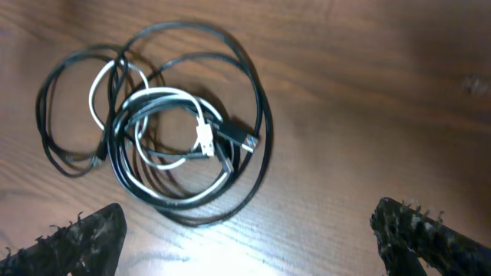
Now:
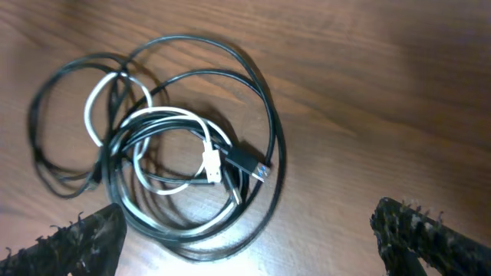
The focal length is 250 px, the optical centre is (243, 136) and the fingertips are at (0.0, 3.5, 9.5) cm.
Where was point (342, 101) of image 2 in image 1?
[323, 77]
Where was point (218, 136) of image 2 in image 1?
[210, 112]
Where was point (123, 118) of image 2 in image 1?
[123, 101]
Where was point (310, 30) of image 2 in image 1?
[291, 13]
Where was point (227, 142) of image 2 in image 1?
[218, 118]
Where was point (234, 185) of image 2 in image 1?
[226, 157]
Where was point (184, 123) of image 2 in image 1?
[178, 101]
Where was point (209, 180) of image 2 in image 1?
[203, 153]
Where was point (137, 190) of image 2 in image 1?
[139, 166]
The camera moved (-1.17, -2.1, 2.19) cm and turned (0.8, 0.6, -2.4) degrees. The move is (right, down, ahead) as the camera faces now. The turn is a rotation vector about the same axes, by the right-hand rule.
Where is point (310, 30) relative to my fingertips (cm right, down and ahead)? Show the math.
Same point in image 1: (291, 13)
Lens distortion: small
With the camera's turn undone = (291, 13) rotated by (-0.8, -0.6, 2.4) degrees = (293, 20)
Shift in x = 293 − 310 = -17 px
Pixels from centre = 293 − 243 = 50 px
Depth = (focal length × move right − pixels from centre × move ahead) ÷ shift = (250 × (-1.17) − 50 × 2.19) ÷ (-17) = (-292.5 − 109.5) ÷ (-17) = -402 ÷ (-17) = 23.6 cm
Right of the camera ≈ 6.4 cm
Down from the camera ≈ -10.2 cm
From the fingertips = (right, down, depth) − fingertips = (6.4, -10.2, 23.6) − (0.0, 3.5, 9.5) = (6.4, -13.7, 14.1) cm
If I closed now, would that point be between the fingertips? no
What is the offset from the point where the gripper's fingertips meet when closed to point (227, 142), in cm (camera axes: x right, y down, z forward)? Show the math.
Same point in image 1: (218, 118)
Lens distortion: small
With the camera's turn undone = (218, 118) rotated by (-0.8, -0.6, 2.4) degrees = (216, 120)
Shift in y = 120 − 142 = -22 px
Pixels from centre = 120 − 136 = -16 px
Depth = (focal length × move down − pixels from centre × move ahead) ÷ shift = (250 × (-2.1) − (-16) × 2.19) ÷ (-22) = (-525 − (-35.04)) ÷ (-22) = -489.96 ÷ (-22) = 22.3 cm
Right of the camera = (x − centre x) × depth ÷ focal length = (227 − 243) × 22.3 ÷ 250 = -1.4 cm
Down from the camera = (y − centre y) × depth ÷ focal length = (142 − 136) × 22.3 ÷ 250 = 0.5 cm
From the fingertips = (right, down, depth) − fingertips = (-1.4, 0.5, 22.3) − (0.0, 3.5, 9.5) = (-1.4, -3.0, 12.8) cm
If I closed now, would that point be between the fingertips? no
